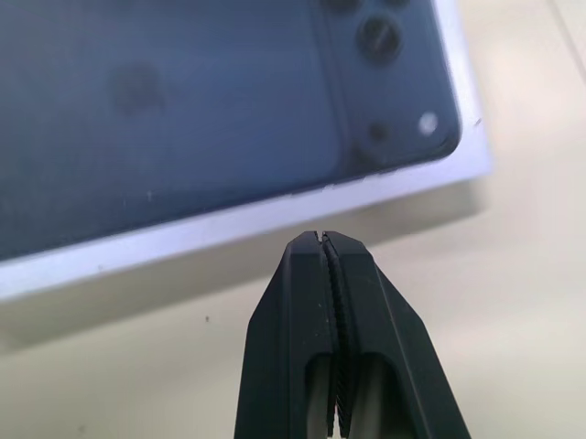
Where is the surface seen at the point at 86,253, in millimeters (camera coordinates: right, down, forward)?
(-65, 11, 115)

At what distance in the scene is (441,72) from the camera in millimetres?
139

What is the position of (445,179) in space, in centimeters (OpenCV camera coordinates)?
(6.2, -1.6, 14.2)

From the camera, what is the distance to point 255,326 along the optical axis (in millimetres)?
66

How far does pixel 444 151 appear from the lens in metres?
0.141

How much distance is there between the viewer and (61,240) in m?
0.114

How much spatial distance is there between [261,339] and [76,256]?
3.23 inches

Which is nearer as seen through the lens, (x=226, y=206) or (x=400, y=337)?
(x=400, y=337)

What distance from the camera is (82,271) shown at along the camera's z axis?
11.5cm

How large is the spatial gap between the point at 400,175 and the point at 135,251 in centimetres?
9.7

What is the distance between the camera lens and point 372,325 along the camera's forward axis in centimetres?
6.2

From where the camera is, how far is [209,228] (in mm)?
118

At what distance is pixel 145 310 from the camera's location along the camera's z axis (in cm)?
11.7

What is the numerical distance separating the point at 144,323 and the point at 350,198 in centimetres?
8.1

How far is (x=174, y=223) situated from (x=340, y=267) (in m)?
0.065

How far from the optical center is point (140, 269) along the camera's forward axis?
118 millimetres

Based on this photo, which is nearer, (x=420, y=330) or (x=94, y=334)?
(x=420, y=330)

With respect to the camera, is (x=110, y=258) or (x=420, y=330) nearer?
(x=420, y=330)

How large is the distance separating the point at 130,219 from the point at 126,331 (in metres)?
0.036

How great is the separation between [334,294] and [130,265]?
3.03 inches

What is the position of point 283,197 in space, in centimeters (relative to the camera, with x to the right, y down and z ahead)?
(-0.2, -0.8, 12.3)
